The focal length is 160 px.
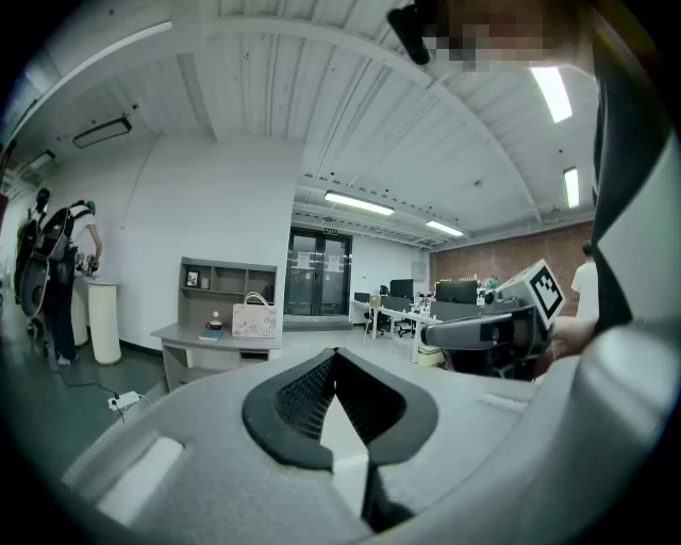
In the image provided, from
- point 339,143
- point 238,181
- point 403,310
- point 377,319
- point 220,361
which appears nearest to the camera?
point 220,361

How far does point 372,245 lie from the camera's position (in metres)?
4.716

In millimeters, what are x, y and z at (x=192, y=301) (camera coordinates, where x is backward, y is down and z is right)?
(-1178, 286, -1342)

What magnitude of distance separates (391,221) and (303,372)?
13.361ft

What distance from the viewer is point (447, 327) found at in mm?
153

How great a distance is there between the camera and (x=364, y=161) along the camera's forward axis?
2.007 m

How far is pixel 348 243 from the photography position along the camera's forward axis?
14.790 ft

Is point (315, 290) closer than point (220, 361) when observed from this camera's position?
No

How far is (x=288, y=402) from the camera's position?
2.37 inches

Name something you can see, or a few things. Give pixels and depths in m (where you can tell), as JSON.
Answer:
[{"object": "desk", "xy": [210, 342], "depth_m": 0.896}, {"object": "person", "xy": [56, 267]}]

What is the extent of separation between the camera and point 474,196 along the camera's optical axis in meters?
2.292

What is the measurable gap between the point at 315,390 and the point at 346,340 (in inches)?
136.36

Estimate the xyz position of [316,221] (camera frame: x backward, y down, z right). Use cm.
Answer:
(-386.9, -121.9, -50.9)

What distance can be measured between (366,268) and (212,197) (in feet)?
12.984

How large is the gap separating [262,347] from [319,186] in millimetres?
2421

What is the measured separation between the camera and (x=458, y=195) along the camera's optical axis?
239.2 centimetres

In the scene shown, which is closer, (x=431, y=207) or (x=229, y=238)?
(x=229, y=238)

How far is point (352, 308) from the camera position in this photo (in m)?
4.321
